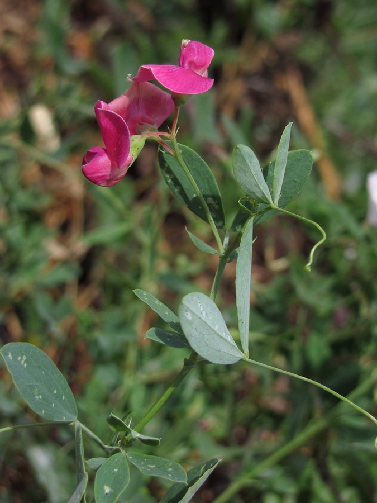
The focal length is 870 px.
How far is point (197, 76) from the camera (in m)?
0.181
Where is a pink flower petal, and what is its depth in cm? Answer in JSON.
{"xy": [175, 79], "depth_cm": 17.9}
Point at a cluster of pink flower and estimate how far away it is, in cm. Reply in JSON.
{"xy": [144, 111], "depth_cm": 18.9}
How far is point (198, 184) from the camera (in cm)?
19.7
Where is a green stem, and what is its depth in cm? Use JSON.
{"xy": [198, 193], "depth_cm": 18.6}
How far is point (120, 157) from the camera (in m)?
0.181
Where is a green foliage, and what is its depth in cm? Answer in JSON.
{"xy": [244, 284], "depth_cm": 18.2}
